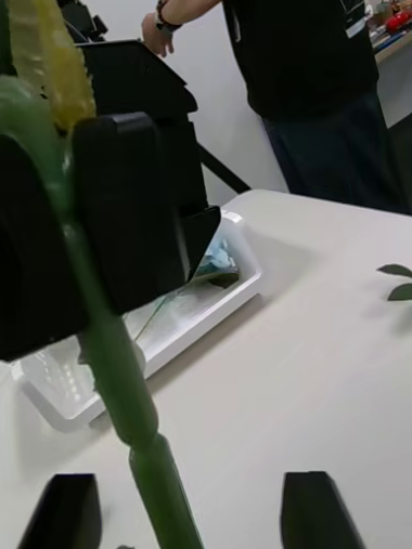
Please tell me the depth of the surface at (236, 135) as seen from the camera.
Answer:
~222.9 cm
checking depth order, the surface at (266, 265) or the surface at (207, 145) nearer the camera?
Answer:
the surface at (266, 265)
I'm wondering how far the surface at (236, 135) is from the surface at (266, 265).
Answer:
~169.1 cm
